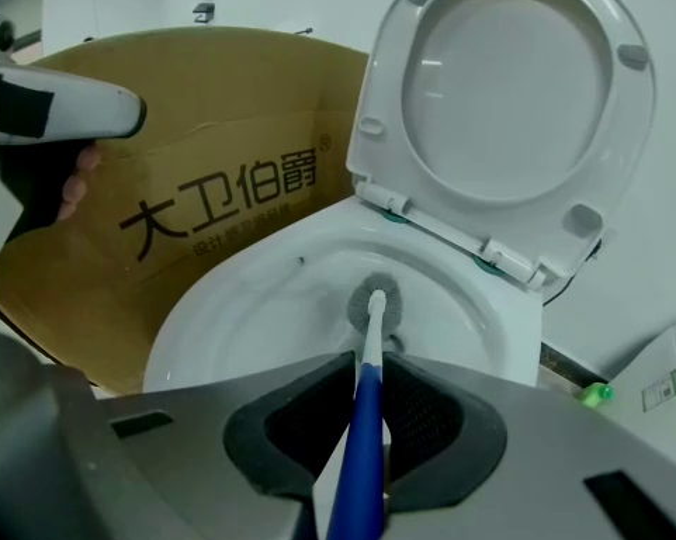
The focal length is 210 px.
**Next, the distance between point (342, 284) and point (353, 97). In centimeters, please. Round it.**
Somewhere around 38 cm.

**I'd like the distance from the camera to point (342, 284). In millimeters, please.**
It's 360 mm away.

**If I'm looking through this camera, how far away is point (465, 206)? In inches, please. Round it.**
Approximately 9 in.

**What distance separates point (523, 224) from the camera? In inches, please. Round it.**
8 in or so.

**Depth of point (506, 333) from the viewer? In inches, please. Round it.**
Approximately 7 in.

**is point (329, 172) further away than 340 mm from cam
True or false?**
True.

